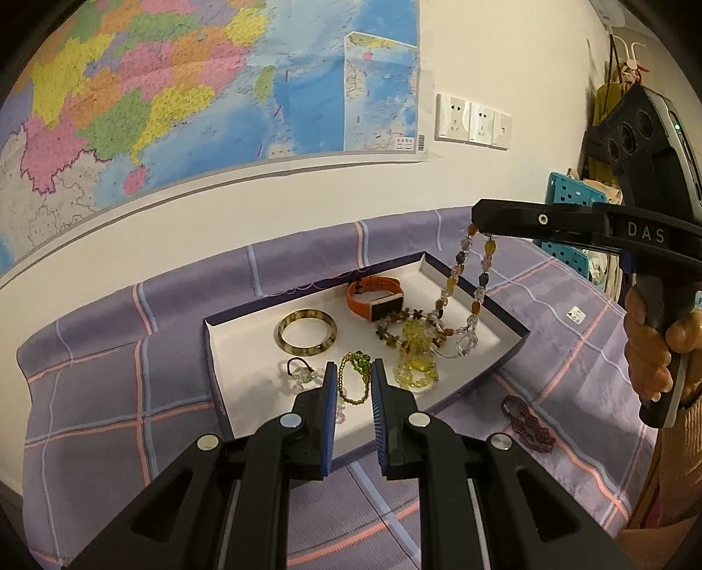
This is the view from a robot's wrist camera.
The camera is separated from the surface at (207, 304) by 13 in.
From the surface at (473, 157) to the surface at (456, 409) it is 19 in.
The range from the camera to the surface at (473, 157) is 18 in.
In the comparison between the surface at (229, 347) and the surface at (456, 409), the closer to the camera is the surface at (456, 409).
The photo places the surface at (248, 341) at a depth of 11 in.
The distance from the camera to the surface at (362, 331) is 11 in.
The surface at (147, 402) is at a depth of 8 in.
